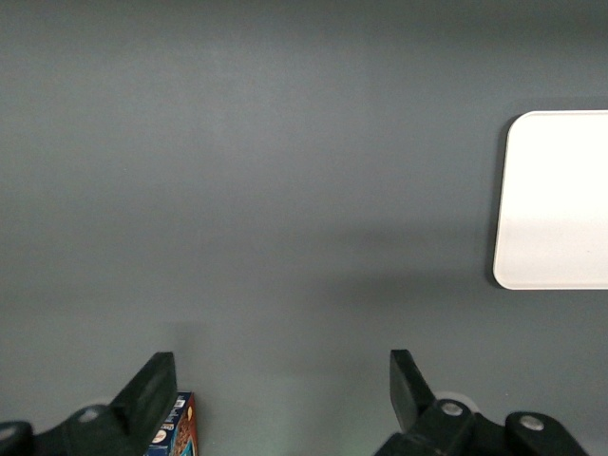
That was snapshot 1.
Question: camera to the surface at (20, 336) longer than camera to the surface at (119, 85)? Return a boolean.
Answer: true

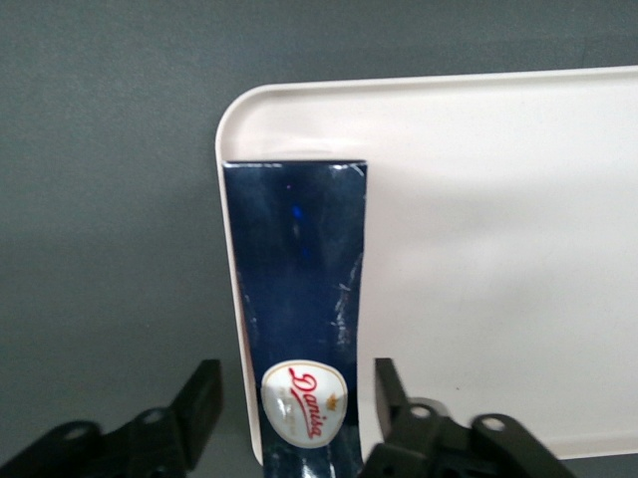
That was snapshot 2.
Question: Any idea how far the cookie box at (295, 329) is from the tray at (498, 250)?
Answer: 0.133 metres

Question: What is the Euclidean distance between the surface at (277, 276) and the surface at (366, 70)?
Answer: 0.113 metres

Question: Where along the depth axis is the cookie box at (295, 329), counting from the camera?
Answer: 0.158 metres

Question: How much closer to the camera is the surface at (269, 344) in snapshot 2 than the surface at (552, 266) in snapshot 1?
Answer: 0.388 metres

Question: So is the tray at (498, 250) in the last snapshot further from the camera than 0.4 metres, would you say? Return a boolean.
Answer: false

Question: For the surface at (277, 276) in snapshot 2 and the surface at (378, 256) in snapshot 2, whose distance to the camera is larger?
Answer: the surface at (378, 256) in snapshot 2

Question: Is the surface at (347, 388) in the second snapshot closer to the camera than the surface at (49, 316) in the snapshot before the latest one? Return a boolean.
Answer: true

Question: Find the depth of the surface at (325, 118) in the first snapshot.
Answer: 0.488 metres

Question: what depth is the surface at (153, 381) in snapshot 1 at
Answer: 0.129 metres

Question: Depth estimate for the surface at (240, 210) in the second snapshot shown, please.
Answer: 0.155 metres

